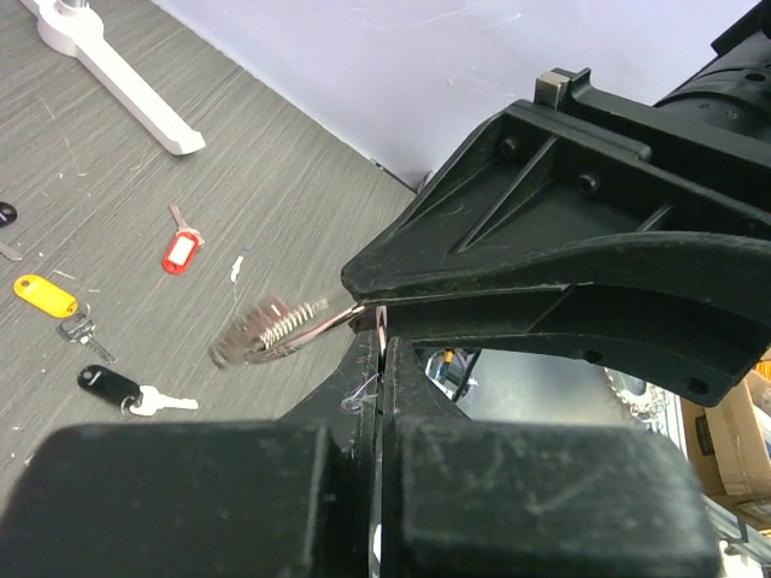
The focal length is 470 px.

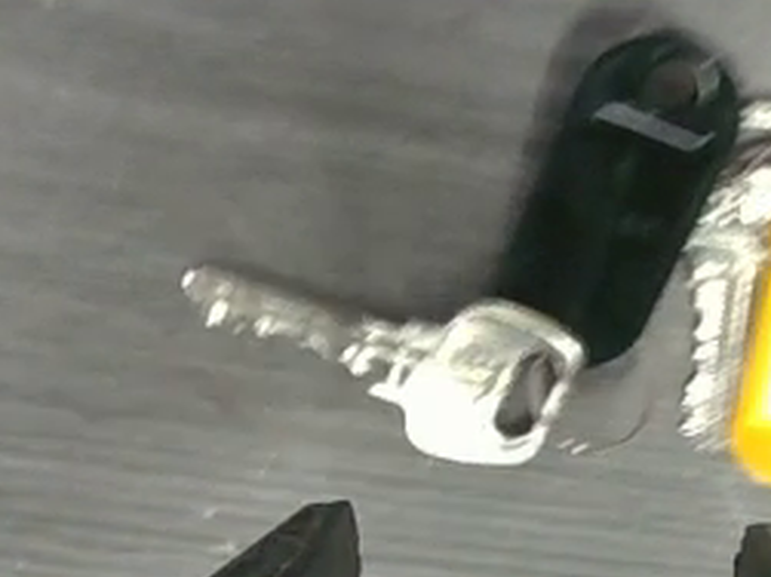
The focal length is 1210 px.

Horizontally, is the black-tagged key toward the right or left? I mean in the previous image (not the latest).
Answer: left
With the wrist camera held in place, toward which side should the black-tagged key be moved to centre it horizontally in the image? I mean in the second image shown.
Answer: left
